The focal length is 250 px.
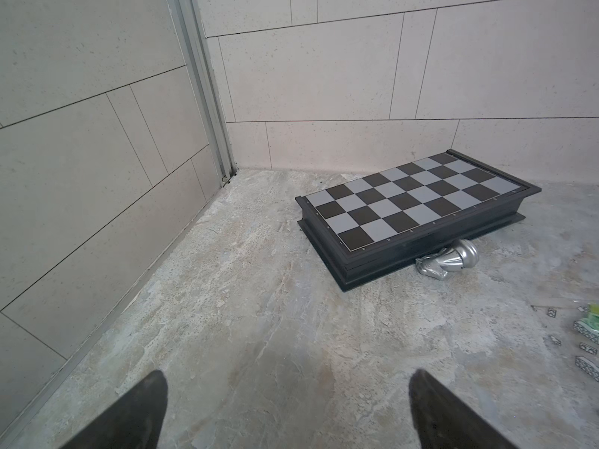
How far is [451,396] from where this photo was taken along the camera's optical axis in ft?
0.249

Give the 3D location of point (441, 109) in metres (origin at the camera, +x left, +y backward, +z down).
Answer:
(-0.207, -0.389, -0.156)

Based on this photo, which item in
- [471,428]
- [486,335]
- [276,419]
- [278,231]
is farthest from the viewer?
[278,231]

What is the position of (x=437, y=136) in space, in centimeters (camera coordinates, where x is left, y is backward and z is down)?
(-21.3, -41.0, -12.6)

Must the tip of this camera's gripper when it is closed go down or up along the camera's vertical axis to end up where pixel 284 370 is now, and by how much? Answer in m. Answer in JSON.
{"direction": "down", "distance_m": 0.058}

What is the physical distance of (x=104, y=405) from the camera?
0.618ft

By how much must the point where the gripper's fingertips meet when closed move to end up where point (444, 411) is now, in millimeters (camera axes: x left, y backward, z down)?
(-47, 20, -6)

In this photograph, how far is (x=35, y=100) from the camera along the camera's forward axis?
237mm

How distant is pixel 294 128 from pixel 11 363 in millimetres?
457

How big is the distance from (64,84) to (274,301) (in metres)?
0.307

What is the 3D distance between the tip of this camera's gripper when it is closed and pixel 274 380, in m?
0.125

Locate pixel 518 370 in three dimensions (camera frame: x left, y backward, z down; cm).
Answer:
(-16.6, -19.4, 10.4)

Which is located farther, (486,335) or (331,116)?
(331,116)

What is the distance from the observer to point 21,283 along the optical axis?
22.8 cm

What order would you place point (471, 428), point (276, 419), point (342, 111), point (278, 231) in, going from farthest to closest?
point (342, 111)
point (278, 231)
point (276, 419)
point (471, 428)

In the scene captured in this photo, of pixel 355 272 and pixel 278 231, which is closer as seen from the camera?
pixel 355 272

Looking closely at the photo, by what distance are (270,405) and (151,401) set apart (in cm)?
13.3

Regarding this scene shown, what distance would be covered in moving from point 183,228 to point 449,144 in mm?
456

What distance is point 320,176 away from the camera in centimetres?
45.0

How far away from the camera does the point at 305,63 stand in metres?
0.398

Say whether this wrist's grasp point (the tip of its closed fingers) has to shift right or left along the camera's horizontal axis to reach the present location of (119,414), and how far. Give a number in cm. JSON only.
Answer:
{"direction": "left", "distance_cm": 4.5}

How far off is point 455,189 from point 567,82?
196mm

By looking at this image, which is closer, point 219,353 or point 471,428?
point 471,428

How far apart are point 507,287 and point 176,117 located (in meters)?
0.480

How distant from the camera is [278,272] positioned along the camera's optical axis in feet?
0.932

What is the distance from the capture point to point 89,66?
0.918ft

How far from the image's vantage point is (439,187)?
319mm
